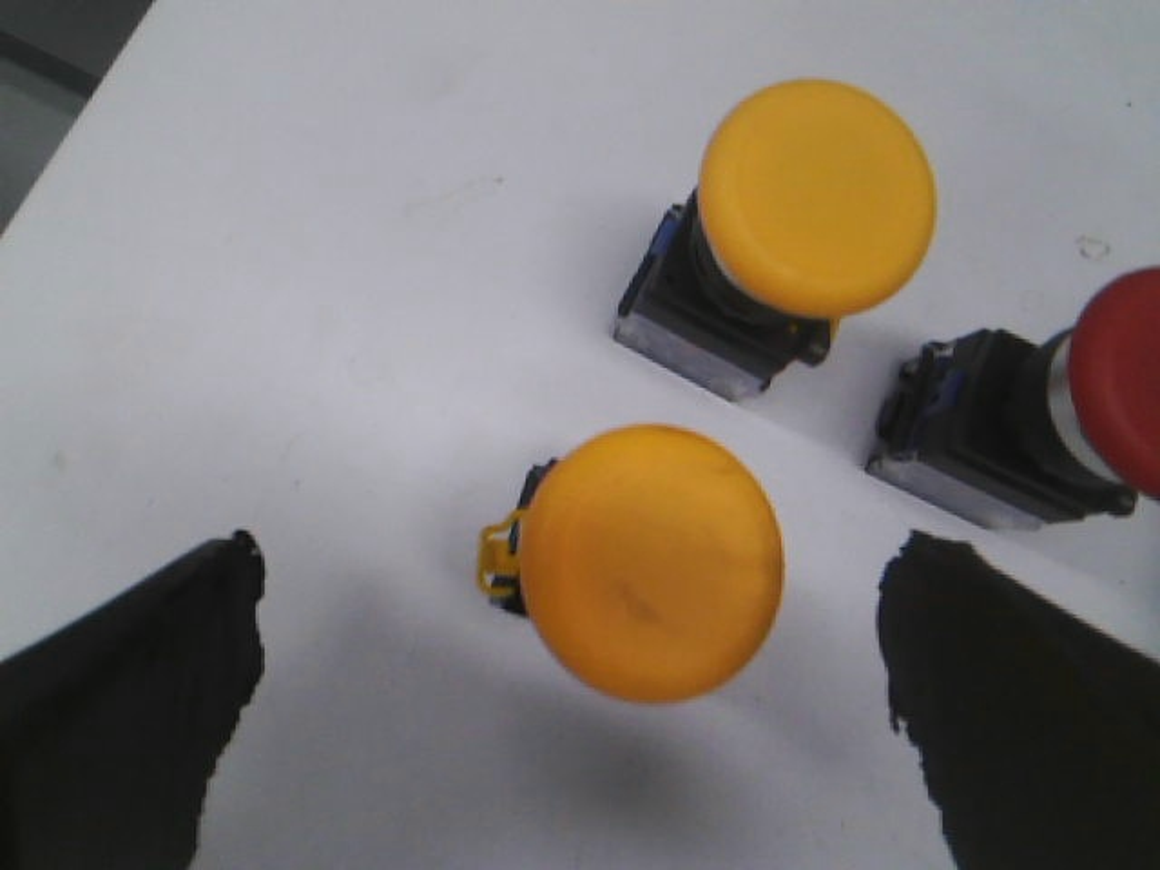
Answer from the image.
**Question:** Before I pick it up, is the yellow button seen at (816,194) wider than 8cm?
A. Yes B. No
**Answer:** B. No

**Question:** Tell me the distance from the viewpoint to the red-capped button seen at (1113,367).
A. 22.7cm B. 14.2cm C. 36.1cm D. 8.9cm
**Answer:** B. 14.2cm

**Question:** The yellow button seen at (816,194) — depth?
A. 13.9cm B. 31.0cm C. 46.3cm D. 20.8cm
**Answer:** A. 13.9cm

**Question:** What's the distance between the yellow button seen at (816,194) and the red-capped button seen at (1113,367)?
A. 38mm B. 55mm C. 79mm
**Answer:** B. 55mm

